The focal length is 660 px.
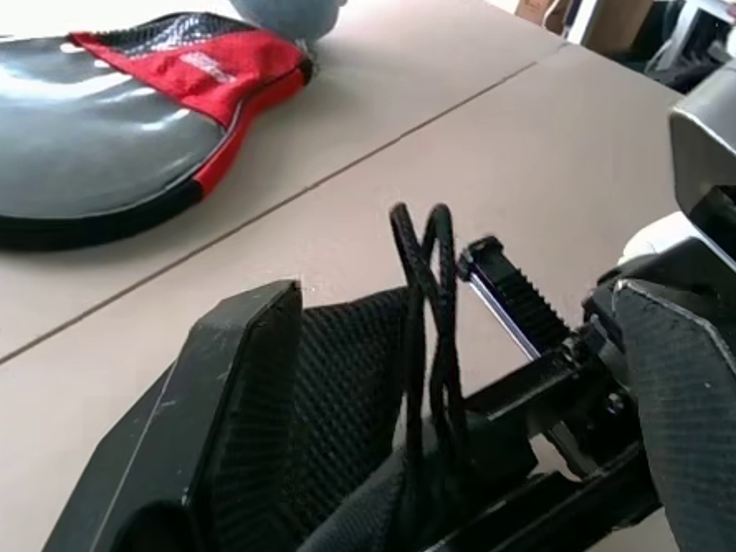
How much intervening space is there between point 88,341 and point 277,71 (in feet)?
0.74

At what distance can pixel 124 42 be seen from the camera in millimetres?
411

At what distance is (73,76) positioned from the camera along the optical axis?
0.37 m

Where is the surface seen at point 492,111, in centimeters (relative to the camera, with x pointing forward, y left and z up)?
(49.4, -9.4, 12.5)

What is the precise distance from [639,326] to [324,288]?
231 mm

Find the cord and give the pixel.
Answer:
[430, 281]

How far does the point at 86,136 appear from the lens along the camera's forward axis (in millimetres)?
336

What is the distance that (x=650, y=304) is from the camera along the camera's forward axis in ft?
0.29

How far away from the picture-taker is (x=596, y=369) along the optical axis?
145 mm

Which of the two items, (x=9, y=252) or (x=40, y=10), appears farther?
(x=40, y=10)

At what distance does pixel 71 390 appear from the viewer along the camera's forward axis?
0.805ft

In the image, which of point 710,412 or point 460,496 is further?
point 460,496

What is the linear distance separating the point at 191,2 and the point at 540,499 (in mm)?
476

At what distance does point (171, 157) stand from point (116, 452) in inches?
11.60

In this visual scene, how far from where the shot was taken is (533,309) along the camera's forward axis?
178 millimetres

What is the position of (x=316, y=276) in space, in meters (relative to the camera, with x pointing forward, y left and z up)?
(0.320, 0.024, 0.000)

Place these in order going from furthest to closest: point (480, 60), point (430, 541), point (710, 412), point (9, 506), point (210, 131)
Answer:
point (480, 60) → point (210, 131) → point (9, 506) → point (430, 541) → point (710, 412)

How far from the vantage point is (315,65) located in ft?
1.56
